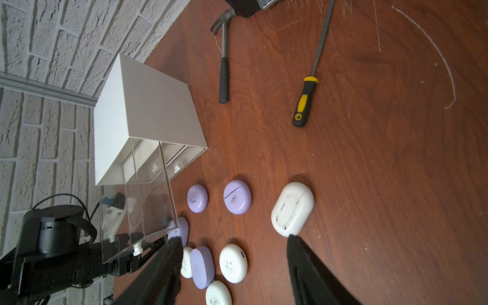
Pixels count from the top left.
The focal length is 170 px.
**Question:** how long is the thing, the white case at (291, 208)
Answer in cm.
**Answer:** The longest visible dimension of the white case at (291, 208) is 6.5 centimeters.

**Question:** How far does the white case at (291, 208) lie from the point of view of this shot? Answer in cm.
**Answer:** The white case at (291, 208) sits 20.5 centimeters from the camera.

